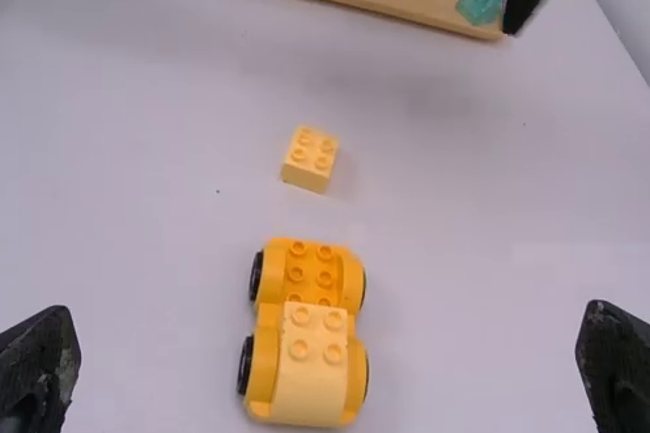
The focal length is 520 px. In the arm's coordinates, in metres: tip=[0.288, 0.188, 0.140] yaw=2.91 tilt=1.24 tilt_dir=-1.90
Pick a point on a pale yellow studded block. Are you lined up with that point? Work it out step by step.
Pale yellow studded block: at (311, 155)
Going straight down, the gripper lands: below the image
Offset right in the image: about 0.032 m
Offset up in the image: about 0.191 m
Image right, in the arm's axes = (cos(yaw), sin(yaw)) = (cos(2.91), sin(2.91)) = (-0.973, 0.230)
Image up, in the arm's axes = (-sin(yaw), cos(yaw)) = (-0.230, -0.973)
Move = offset right * image right + offset up * image up = 0.032 * (-0.973, 0.230) + 0.191 * (-0.230, -0.973) = (-0.075, -0.178) m
Goal = tip + move = (0.288, 0.188) + (-0.075, -0.178) = (0.213, 0.010) m
Length of the move = sqrt((-0.075)^2 + (-0.178)^2) = 0.193 m
Lined up (within 0.02 m)? 0.193 >= 0.02, so no
